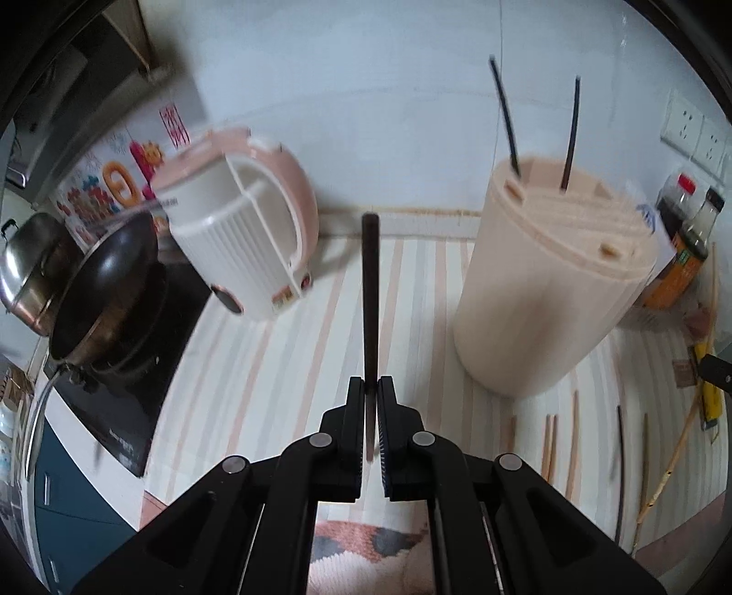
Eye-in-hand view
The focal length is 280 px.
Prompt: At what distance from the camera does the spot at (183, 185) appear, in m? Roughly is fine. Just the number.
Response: 0.21

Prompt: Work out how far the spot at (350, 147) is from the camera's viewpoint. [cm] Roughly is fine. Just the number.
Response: 34

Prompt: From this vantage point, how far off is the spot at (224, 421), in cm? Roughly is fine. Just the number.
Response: 31

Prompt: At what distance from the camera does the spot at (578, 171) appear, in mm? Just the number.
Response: 169

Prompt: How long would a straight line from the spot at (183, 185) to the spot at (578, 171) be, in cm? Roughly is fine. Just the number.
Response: 37

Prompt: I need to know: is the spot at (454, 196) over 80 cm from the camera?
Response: no

